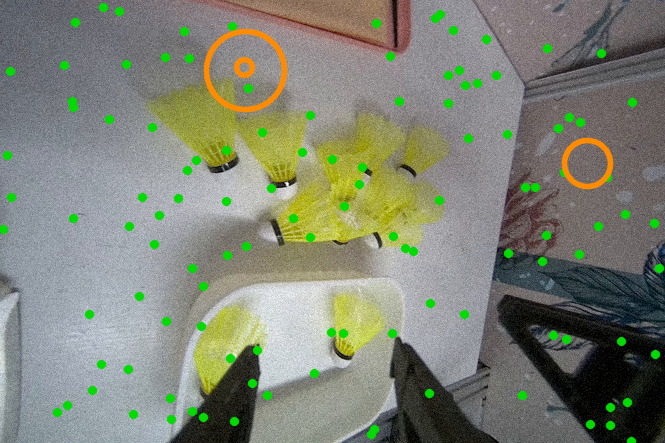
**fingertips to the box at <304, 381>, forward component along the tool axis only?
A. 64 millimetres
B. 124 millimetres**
B

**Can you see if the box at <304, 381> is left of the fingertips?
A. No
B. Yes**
B

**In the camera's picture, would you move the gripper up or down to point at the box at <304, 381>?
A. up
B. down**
B

